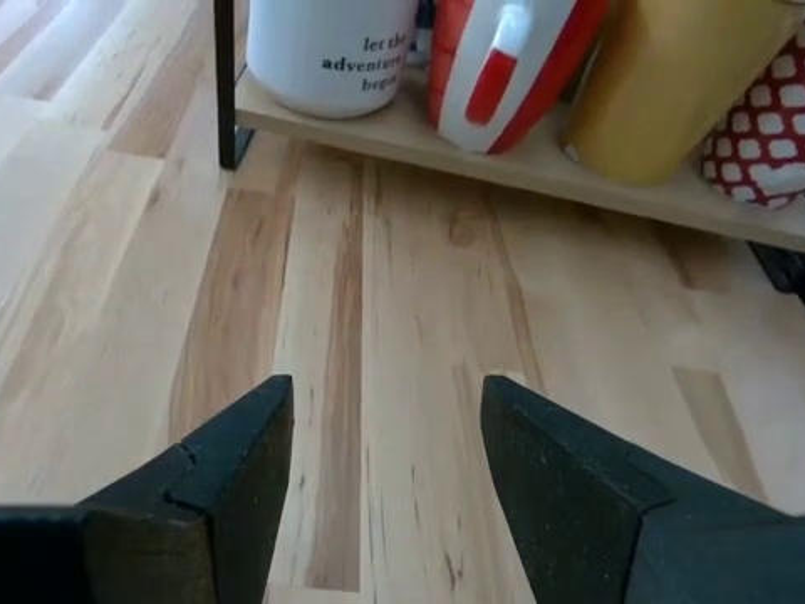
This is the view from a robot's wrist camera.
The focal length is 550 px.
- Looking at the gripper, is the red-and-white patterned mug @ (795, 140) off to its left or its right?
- right
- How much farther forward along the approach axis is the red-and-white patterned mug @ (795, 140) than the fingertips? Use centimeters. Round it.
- 24 cm
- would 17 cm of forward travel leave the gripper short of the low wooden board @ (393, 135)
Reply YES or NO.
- YES
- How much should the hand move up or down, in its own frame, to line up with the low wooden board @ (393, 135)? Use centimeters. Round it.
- 4 cm up
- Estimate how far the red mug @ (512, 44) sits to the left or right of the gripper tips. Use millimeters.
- 69 mm to the right
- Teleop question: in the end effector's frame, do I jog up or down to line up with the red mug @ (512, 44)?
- up
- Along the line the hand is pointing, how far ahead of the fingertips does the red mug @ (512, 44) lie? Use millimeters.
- 191 mm
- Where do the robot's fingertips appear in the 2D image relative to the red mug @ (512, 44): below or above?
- below
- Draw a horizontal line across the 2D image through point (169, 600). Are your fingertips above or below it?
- above
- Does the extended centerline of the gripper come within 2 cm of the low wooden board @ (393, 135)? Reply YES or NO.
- NO
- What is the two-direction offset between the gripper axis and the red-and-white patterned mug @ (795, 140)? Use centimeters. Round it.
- 26 cm to the right, 4 cm up
